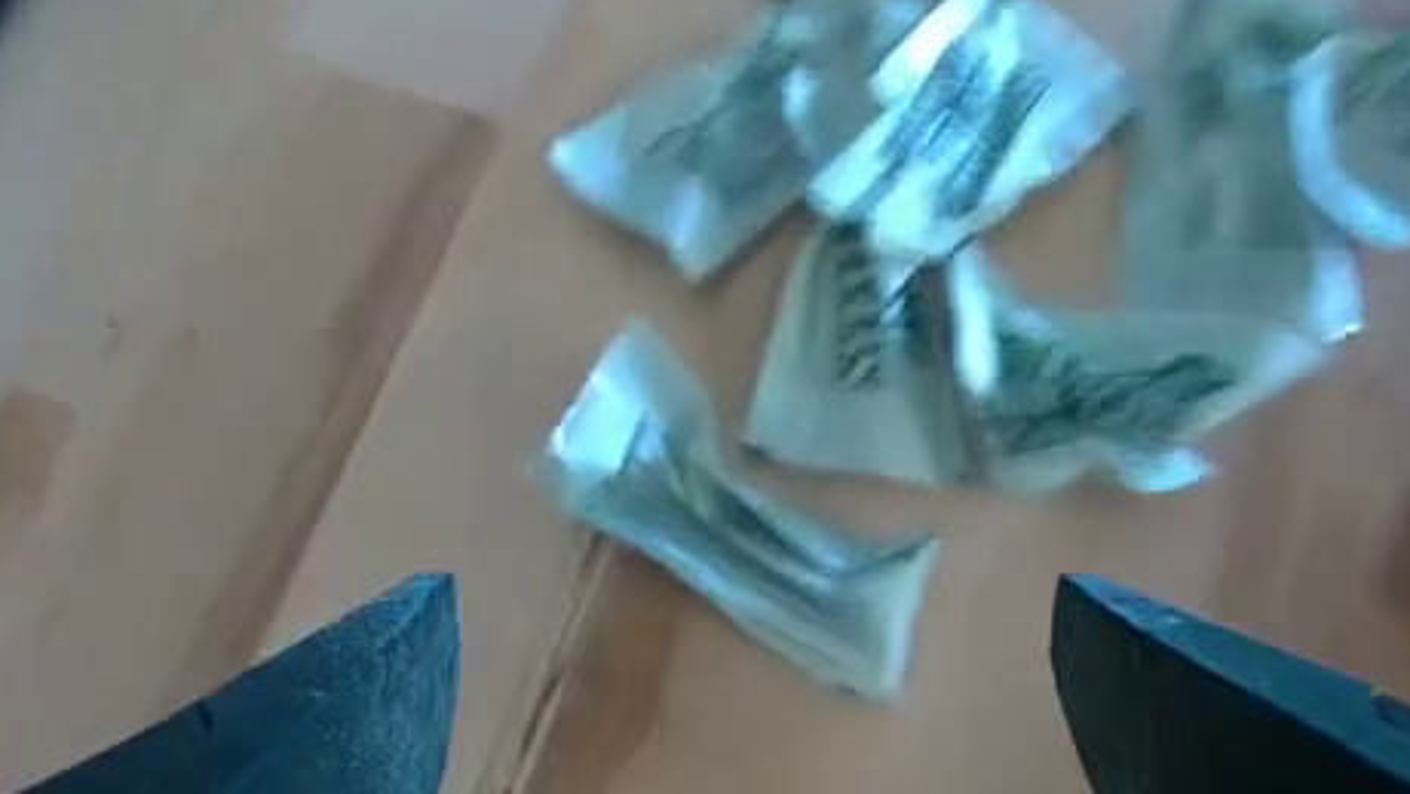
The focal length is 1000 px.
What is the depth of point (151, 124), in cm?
16.8
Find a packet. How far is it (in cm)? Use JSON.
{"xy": [819, 590], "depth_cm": 13.9}
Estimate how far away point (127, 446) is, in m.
0.154
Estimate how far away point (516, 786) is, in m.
0.138
